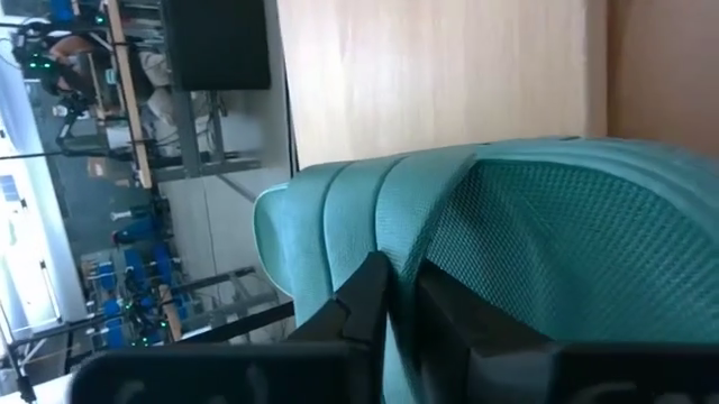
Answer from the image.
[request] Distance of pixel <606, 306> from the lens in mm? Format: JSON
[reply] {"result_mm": 90}
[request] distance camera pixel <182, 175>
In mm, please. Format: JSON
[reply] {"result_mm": 2637}
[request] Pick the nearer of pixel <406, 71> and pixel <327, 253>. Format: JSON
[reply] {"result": "pixel <327, 253>"}
